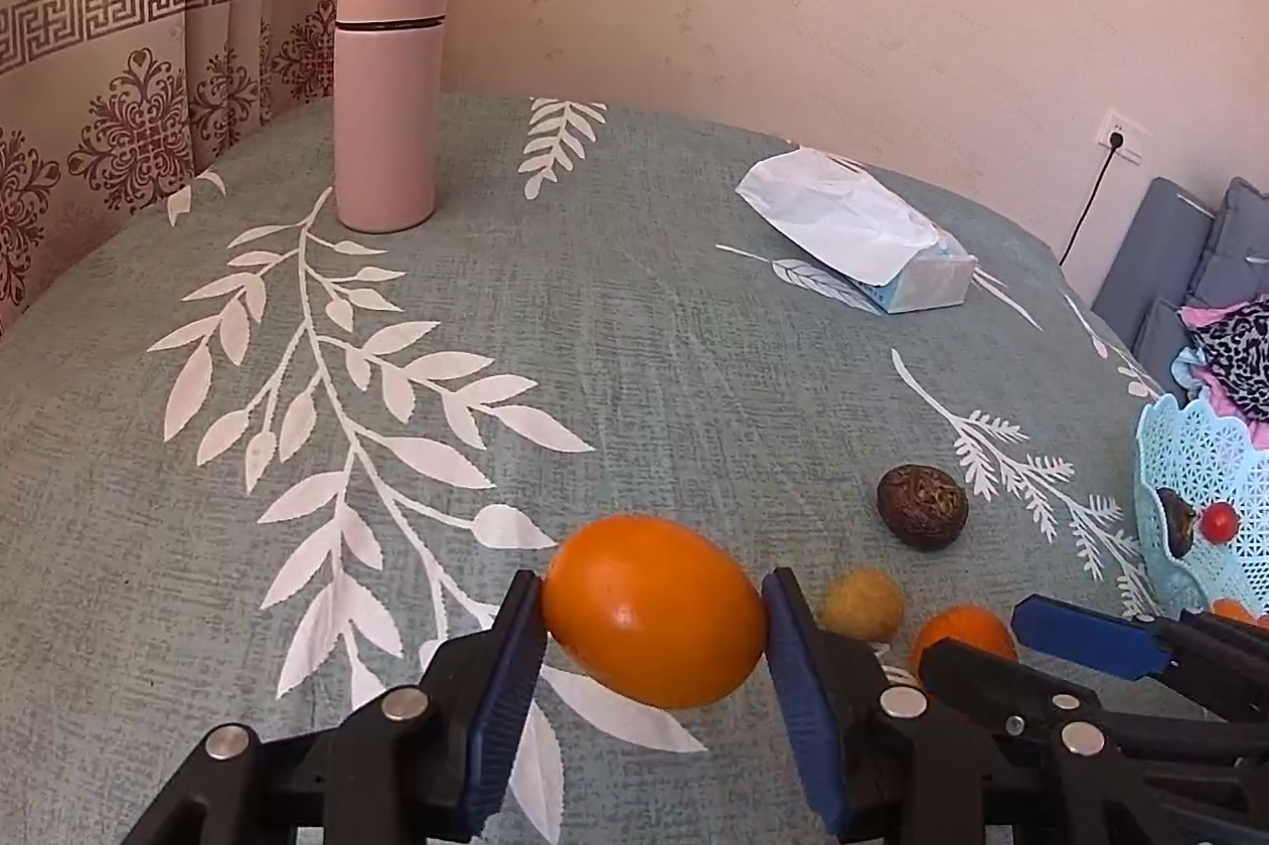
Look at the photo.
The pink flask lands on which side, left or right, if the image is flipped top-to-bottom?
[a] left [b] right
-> a
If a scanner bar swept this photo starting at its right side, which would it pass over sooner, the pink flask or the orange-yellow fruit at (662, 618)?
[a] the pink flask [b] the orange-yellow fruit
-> b
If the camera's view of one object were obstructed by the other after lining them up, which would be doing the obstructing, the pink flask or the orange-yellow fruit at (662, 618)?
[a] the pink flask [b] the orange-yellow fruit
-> b
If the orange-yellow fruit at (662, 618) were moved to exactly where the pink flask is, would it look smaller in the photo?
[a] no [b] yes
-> b
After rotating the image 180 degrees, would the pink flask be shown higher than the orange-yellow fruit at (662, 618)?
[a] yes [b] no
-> b
